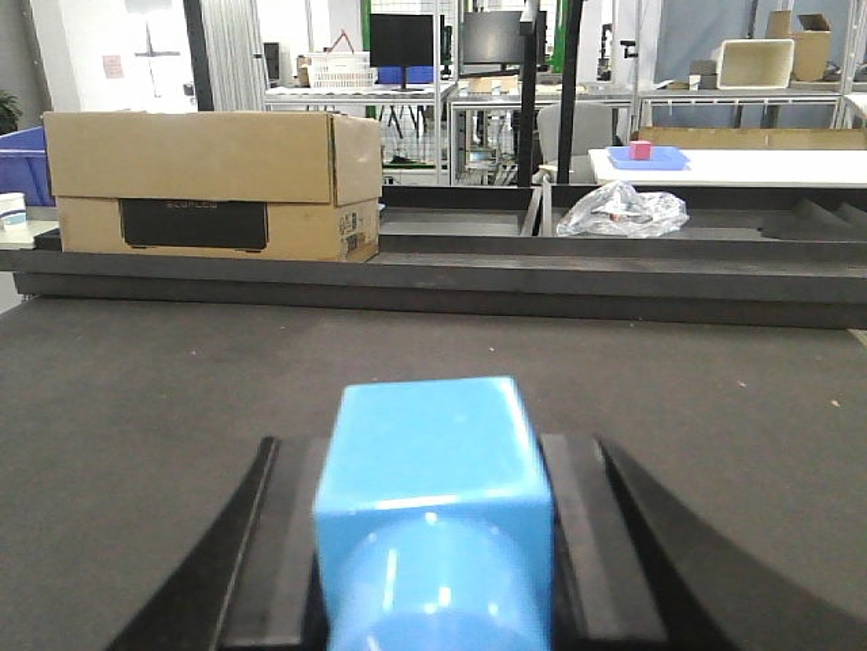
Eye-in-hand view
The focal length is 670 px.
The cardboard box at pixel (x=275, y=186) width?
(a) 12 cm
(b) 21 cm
b
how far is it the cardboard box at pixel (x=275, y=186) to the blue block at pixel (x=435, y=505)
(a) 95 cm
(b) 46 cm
a
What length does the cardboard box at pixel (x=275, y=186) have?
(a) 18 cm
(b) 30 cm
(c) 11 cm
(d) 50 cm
d
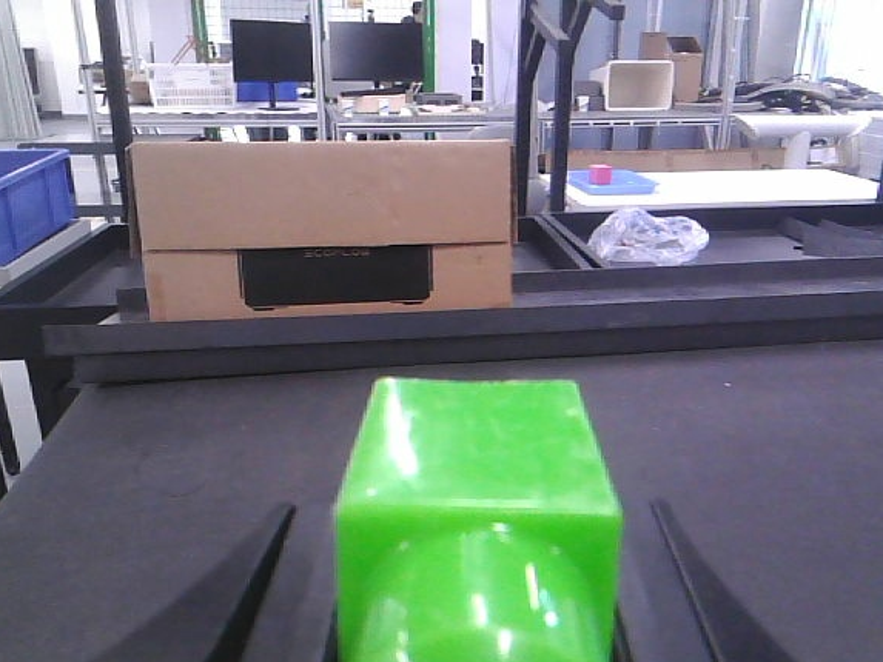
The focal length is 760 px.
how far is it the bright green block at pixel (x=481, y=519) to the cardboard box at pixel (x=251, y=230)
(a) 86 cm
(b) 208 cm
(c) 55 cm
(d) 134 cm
a
